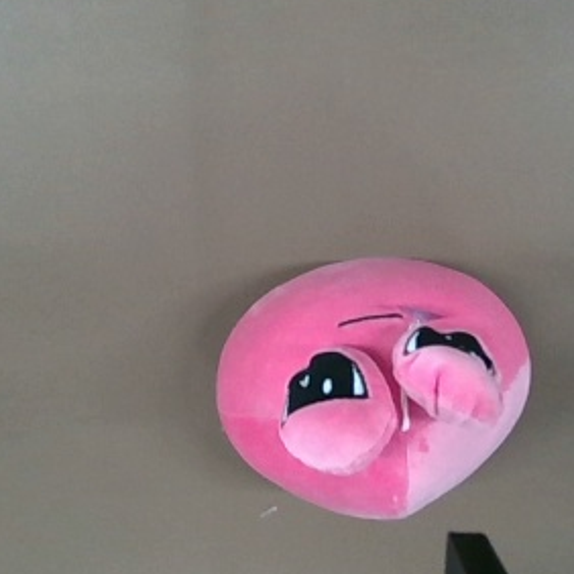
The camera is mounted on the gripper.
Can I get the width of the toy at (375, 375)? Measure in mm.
170
